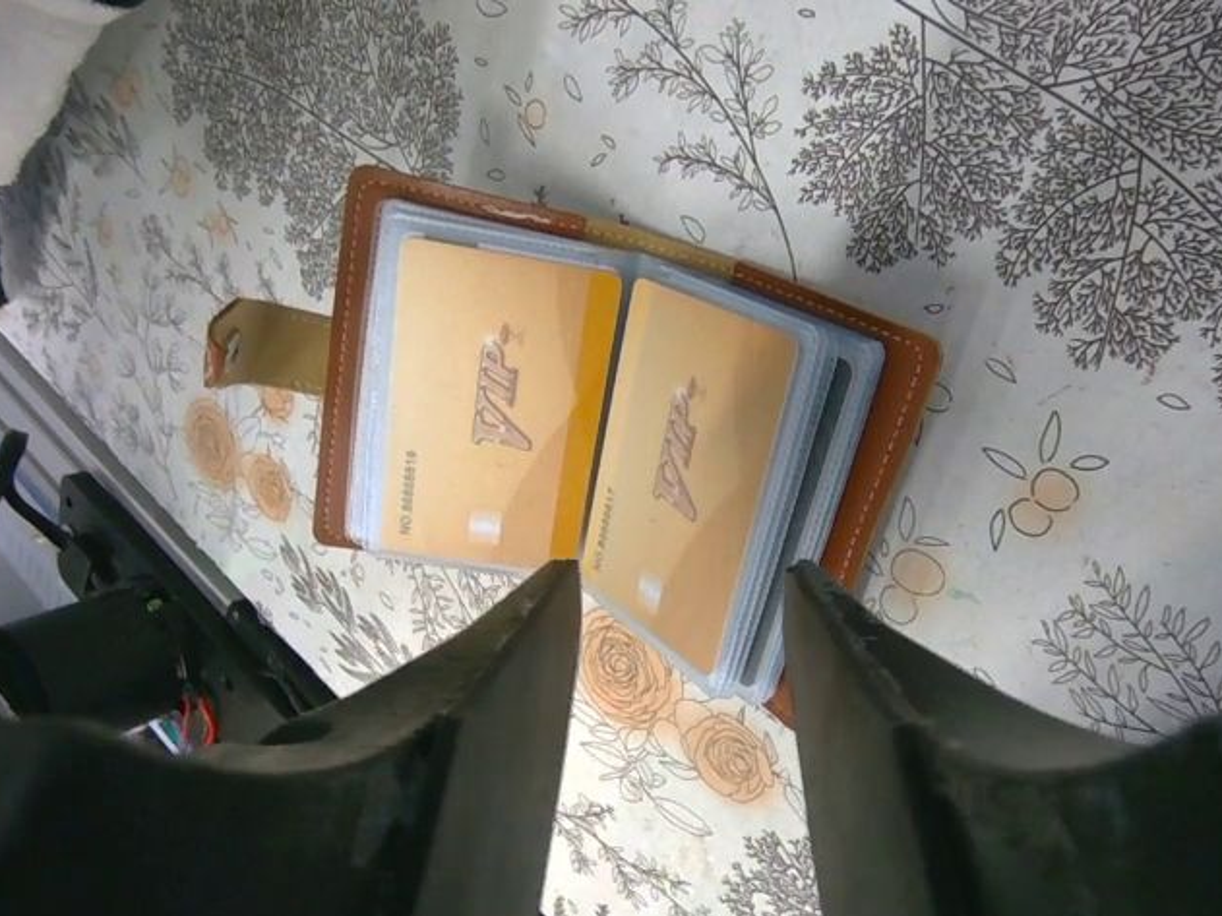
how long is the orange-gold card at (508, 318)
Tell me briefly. I'd put the orange-gold card at (508, 318) at 84 mm.
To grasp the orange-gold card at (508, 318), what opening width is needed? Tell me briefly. About 54 mm across.
